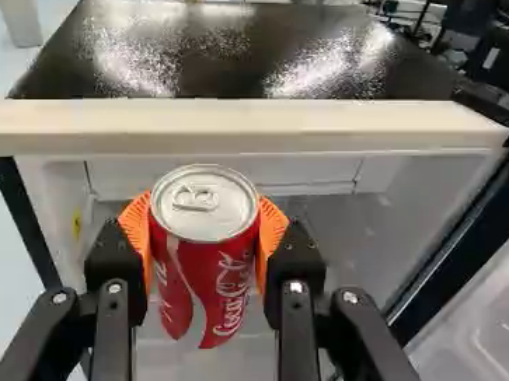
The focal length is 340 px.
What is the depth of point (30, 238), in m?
0.32
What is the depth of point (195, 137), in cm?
26.2
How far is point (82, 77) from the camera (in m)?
0.32
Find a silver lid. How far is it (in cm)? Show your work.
Pixel: (205, 203)
Opposite edges: (150, 203), (257, 203)
Size in the image = 257 - 150 = 107 px
True size ≈ 5.9 cm
Depth = focal length × true size / size in the image = 340 × 5.9 / 107 = 18.7 cm
